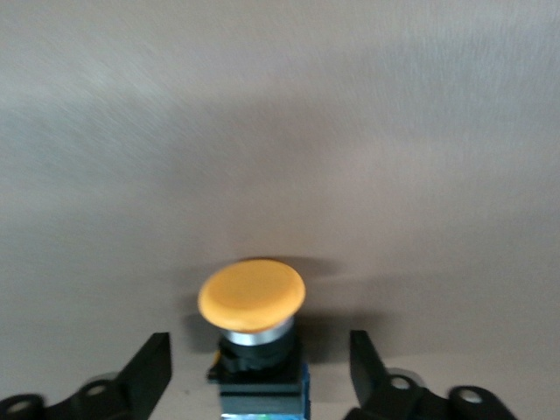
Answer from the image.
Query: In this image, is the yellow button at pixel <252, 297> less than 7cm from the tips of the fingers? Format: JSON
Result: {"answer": true}
